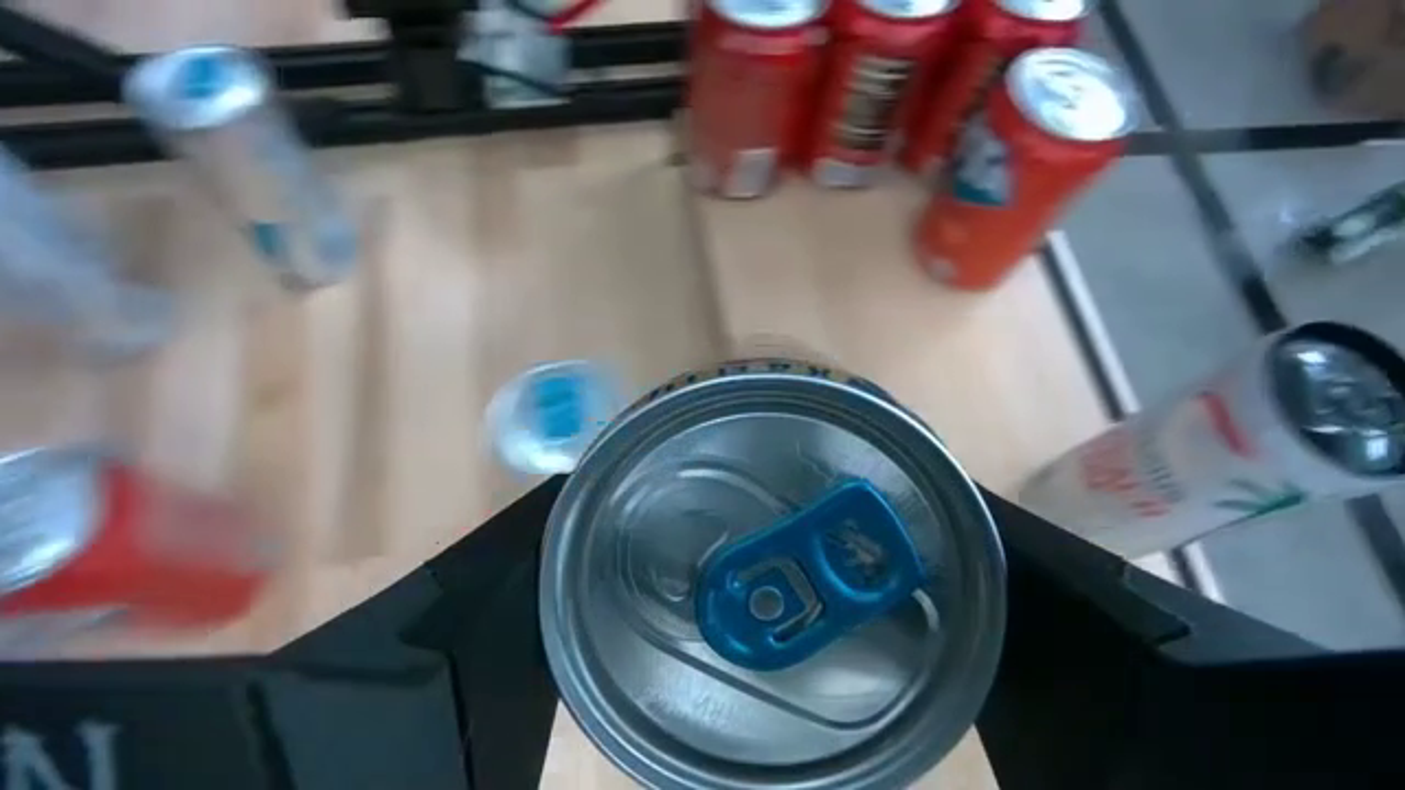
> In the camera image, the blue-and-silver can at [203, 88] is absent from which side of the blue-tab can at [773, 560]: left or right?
right
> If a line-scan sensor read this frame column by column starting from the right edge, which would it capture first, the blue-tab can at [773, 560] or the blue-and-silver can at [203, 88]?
the blue-tab can
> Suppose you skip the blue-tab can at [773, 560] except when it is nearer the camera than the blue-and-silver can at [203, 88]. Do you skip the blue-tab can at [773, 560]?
no
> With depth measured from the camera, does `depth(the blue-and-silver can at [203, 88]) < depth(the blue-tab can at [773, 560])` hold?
no
